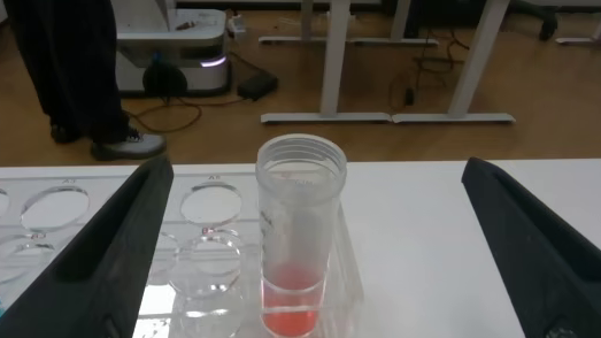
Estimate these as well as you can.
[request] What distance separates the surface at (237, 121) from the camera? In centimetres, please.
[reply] It's roughly 165.9 centimetres from the lens.
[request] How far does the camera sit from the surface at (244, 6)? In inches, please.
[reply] About 115.5 inches.
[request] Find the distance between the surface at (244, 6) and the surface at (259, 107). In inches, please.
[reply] It's about 61.1 inches.
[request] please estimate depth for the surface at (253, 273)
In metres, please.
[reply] Roughly 0.212 metres from the viewpoint.
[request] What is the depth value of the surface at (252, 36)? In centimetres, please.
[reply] Around 247.9 centimetres.
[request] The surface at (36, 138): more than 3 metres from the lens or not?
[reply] No
